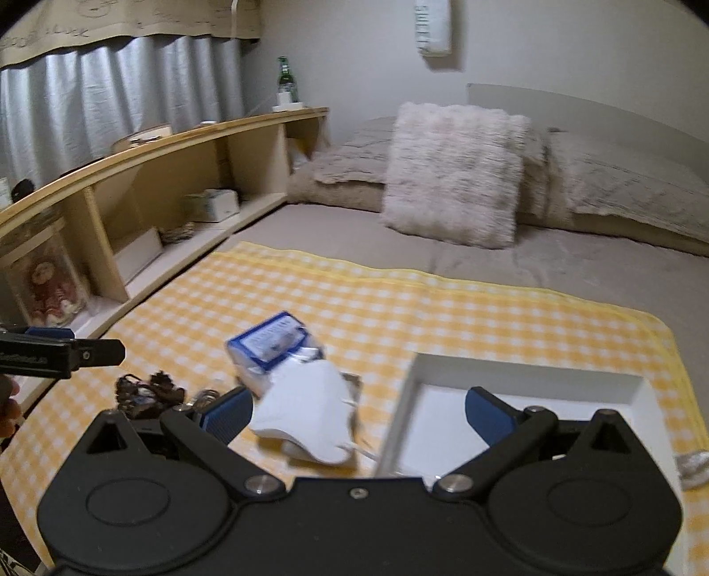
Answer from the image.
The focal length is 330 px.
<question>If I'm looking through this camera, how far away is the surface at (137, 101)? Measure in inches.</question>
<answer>About 26.7 inches from the camera.</answer>
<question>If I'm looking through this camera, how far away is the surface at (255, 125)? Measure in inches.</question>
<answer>About 32.6 inches from the camera.</answer>
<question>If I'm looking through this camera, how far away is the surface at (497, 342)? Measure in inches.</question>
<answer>About 18.4 inches from the camera.</answer>
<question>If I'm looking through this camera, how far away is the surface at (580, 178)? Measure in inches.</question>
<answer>About 28.9 inches from the camera.</answer>
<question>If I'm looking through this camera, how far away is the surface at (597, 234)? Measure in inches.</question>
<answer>About 30.2 inches from the camera.</answer>
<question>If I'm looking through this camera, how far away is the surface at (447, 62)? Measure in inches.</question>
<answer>About 36.8 inches from the camera.</answer>
